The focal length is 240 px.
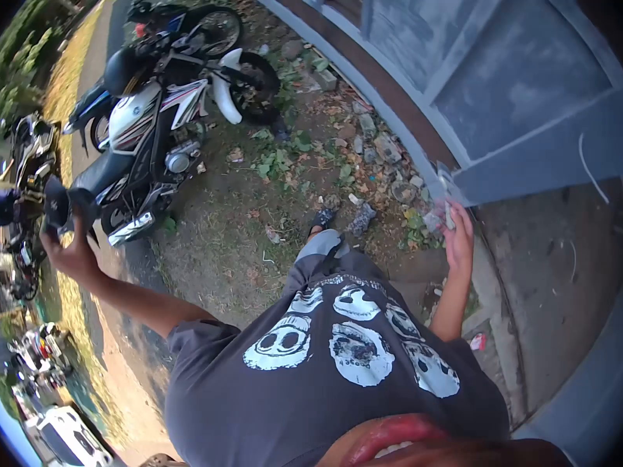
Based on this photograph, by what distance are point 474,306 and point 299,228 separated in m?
1.403

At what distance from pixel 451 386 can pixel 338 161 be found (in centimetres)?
144.2

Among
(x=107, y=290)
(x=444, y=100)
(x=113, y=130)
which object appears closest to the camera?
(x=107, y=290)

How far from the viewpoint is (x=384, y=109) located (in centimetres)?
124.6

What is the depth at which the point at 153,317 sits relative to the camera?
1.149 ft

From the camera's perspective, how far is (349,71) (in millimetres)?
1278

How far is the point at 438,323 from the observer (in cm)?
43.5

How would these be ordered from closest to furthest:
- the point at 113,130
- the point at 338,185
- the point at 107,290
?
the point at 107,290, the point at 113,130, the point at 338,185

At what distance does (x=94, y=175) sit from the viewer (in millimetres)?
884

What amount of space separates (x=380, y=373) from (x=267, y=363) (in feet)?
0.414

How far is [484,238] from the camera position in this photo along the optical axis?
1.355 meters

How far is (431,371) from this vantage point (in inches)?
9.09

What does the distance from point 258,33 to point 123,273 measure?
8.043 ft

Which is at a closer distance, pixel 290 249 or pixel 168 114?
pixel 168 114

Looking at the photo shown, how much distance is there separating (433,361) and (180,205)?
71.52 inches

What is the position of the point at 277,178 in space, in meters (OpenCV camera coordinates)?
(-0.231, -0.370, 1.572)

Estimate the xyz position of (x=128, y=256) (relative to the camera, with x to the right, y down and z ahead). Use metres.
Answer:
(-1.601, 0.205, 1.640)

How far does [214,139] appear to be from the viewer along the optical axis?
1588 mm

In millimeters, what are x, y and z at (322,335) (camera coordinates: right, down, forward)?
(14, 123, 272)

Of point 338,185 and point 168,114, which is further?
point 338,185

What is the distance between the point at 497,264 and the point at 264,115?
2.009 metres

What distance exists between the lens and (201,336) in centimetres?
29.5
